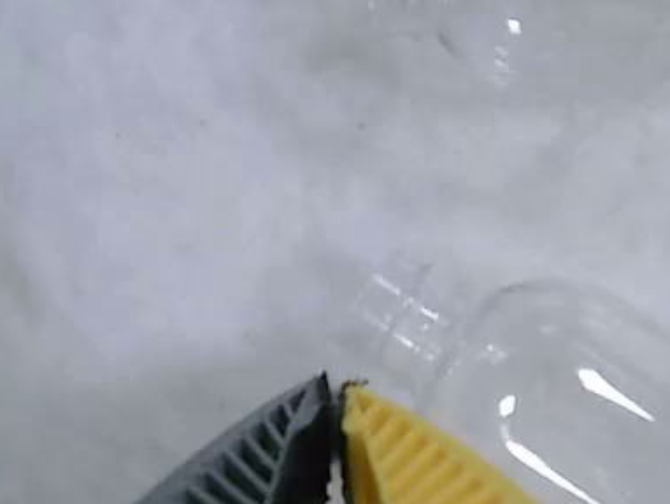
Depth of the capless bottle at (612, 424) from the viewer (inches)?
5.4 inches
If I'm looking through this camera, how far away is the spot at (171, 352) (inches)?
5.9 inches
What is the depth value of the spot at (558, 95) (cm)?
14.9 centimeters
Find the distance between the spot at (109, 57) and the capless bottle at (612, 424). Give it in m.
0.120 meters
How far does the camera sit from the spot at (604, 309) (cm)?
14.1 centimeters
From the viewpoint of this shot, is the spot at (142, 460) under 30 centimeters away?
yes
